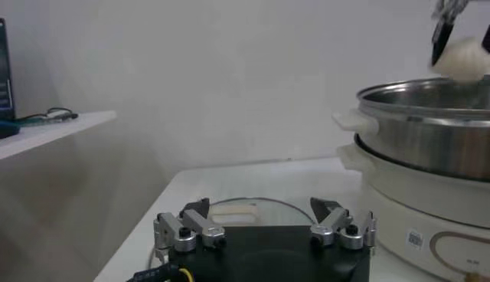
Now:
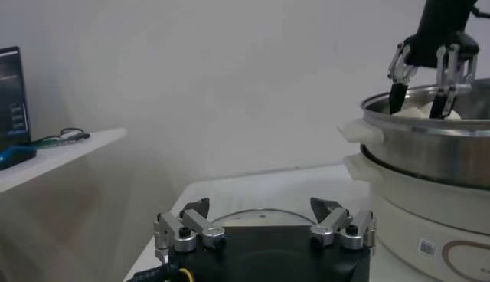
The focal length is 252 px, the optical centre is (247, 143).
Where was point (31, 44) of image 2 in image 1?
[17, 17]
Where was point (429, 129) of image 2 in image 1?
[424, 119]
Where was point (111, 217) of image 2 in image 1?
[98, 201]
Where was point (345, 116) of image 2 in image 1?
[340, 109]
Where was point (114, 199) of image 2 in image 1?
[102, 183]
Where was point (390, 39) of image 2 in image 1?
[388, 33]
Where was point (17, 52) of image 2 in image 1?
[3, 25]
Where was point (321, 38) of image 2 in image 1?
[320, 28]
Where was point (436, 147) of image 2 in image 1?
[430, 137]
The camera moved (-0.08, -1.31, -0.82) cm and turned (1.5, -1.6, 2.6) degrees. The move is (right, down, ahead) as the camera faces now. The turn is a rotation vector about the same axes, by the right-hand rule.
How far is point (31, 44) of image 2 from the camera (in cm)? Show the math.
Match in image 1: (17, 17)
Lens distortion: small
Without the rotation = (17, 17) rotated by (-1.5, 1.6, -2.6) degrees = (27, 38)
Shift in y = 38 − 44 = -6 px, too small to triangulate
Estimated depth ≈ 70.3 cm
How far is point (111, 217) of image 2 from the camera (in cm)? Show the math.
Match in image 1: (98, 201)
Lens distortion: small
Without the rotation = (98, 201) rotated by (-1.5, 1.6, -2.6) degrees = (109, 214)
Shift in y = 214 − 217 = -3 px, too small to triangulate
Estimated depth ≈ 83.2 cm
